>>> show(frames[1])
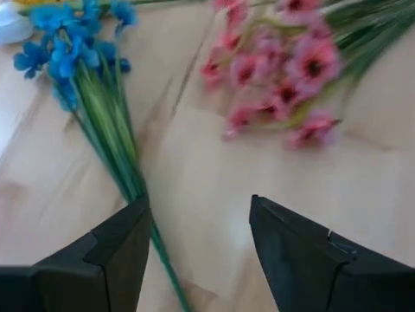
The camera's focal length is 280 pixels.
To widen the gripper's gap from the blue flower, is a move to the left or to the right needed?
right

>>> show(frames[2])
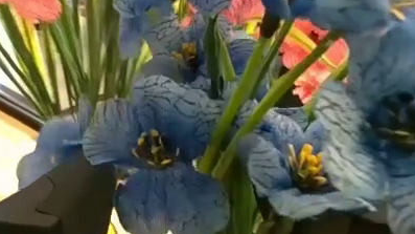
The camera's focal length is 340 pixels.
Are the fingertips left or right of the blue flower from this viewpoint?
left

